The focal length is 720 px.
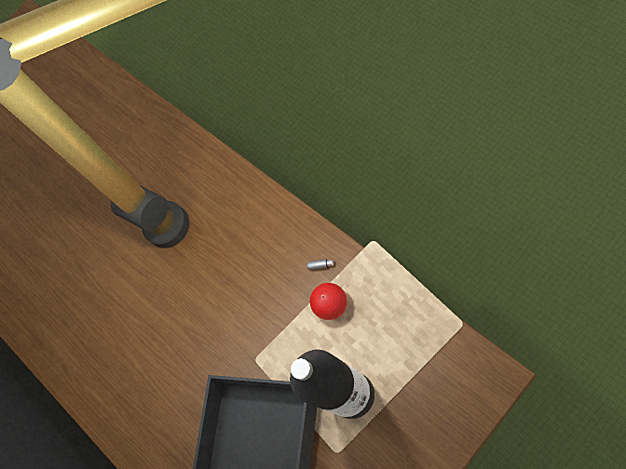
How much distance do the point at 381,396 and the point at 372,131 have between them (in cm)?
113.1

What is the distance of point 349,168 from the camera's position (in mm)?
2258

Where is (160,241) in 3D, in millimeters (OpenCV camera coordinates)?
(-329, 15, 1570)

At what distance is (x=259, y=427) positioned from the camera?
1393 millimetres

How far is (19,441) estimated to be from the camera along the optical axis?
1.44 metres

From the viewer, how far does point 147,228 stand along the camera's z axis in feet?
4.88

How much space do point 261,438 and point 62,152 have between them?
0.64 m

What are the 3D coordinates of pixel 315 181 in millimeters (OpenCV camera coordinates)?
(8, -167, 2280)

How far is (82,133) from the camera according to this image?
49.78 inches

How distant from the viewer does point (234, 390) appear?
1435mm

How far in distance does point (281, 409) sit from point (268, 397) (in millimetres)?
37

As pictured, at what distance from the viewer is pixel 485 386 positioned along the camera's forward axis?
4.246 ft

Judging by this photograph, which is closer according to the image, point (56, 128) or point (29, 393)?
point (56, 128)

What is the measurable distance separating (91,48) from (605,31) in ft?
4.90

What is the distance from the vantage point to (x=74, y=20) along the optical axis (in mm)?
1084

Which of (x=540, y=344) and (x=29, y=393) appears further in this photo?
(x=540, y=344)

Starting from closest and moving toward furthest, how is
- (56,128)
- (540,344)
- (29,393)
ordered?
(56,128) → (29,393) → (540,344)

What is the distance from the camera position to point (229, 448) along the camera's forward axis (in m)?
1.40

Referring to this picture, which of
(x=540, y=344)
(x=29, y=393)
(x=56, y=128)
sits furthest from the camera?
(x=540, y=344)

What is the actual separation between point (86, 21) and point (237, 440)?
0.81 m

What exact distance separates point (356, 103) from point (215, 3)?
28.86 inches

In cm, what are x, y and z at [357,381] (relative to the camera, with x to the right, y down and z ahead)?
(7.6, 25.4, 123.1)
